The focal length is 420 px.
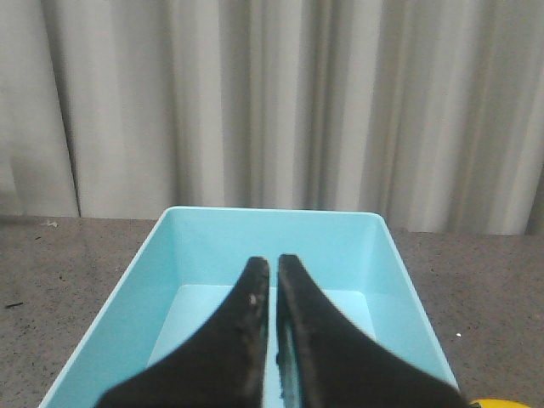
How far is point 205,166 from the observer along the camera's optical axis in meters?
0.64

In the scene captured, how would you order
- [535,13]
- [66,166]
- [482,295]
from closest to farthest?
[482,295]
[535,13]
[66,166]

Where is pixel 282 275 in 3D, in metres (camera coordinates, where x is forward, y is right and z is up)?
(0.097, 0.002, -0.020)

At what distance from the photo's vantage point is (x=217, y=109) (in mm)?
592

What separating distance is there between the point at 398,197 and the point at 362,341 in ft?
2.03

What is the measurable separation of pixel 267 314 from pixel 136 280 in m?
0.31

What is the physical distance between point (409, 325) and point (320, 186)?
0.35 metres

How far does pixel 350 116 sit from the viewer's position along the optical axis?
0.60 m

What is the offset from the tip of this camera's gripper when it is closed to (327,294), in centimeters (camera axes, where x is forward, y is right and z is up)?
(36.7, 6.4, -9.1)

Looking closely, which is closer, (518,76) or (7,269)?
(7,269)

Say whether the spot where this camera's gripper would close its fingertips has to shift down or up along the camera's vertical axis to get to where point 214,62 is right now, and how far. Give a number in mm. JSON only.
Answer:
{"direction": "up", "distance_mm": 202}

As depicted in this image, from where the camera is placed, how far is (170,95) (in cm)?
61.2

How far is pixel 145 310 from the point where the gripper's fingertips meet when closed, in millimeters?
299

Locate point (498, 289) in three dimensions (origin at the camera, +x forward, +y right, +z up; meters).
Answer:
(0.518, 0.277, -0.125)

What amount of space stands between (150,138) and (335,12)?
0.31m

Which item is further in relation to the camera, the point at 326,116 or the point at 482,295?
the point at 326,116

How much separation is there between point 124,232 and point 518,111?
58.8 cm

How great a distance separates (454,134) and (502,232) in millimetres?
183

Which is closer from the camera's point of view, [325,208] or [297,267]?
[297,267]

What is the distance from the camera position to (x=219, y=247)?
0.47m

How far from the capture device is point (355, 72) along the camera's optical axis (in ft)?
1.90

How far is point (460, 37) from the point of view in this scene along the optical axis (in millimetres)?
551

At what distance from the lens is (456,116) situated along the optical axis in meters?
0.59

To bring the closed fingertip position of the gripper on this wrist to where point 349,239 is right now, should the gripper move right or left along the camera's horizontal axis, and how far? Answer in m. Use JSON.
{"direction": "right", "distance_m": 0.086}

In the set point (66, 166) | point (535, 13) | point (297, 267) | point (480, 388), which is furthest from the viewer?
point (66, 166)

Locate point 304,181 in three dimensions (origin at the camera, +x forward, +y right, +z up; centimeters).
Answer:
(64.5, 4.9, 0.9)

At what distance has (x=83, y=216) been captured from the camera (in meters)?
0.67
